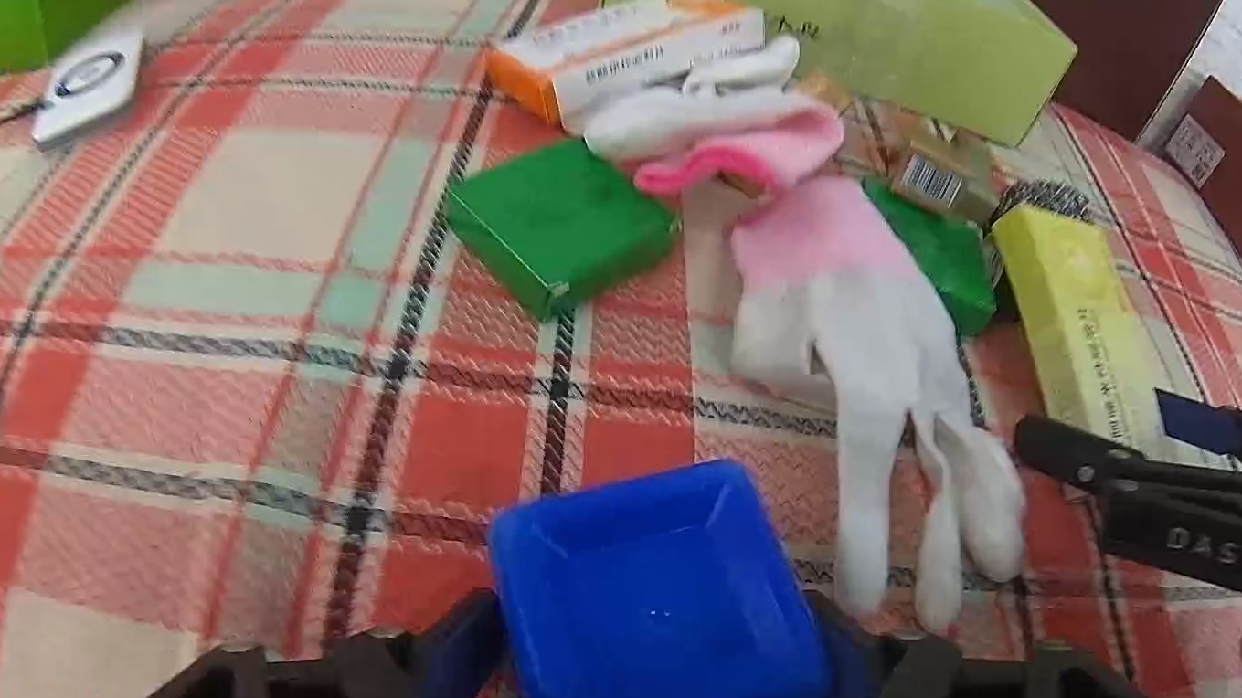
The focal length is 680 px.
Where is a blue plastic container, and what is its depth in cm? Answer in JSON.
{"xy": [663, 633], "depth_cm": 13.0}
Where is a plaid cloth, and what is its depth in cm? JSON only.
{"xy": [271, 402], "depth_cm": 18.0}
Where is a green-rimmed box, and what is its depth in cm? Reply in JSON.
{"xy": [901, 15], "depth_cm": 30.3}
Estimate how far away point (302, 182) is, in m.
0.230
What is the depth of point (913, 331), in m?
0.200
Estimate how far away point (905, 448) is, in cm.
22.1
